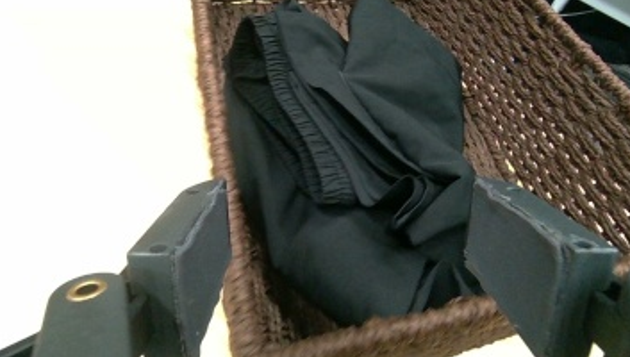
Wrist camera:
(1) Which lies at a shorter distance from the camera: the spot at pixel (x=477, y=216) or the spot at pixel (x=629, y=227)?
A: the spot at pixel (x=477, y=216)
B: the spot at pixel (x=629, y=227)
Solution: A
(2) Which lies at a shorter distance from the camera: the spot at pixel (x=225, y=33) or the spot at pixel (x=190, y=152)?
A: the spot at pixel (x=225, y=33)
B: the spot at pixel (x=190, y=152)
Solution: B
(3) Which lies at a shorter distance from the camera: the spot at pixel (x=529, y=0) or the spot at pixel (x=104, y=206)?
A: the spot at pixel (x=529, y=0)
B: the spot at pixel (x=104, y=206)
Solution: B
